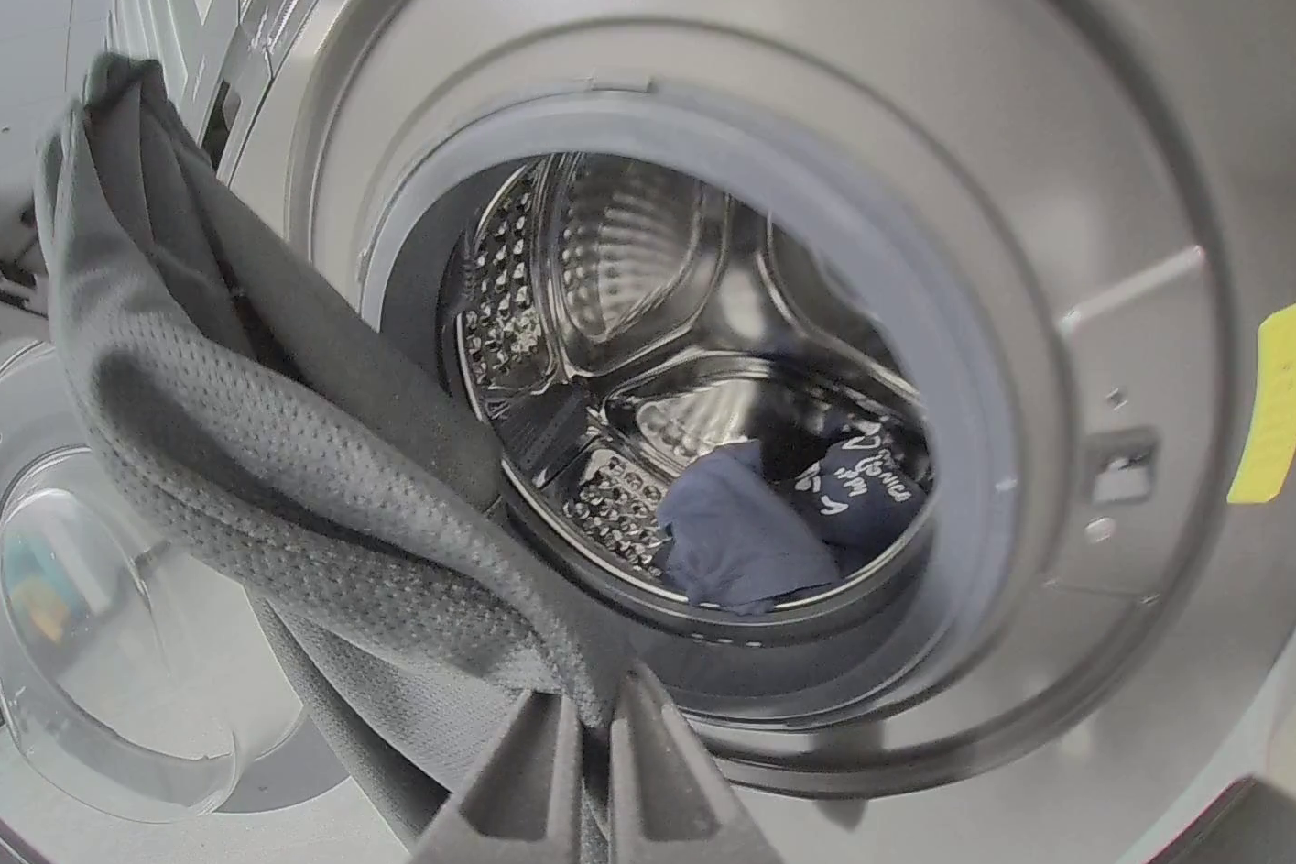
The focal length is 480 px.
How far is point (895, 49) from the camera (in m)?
0.08
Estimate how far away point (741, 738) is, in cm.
24.1
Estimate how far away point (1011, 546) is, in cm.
11.5
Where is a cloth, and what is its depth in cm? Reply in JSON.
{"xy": [739, 554], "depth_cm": 29.3}
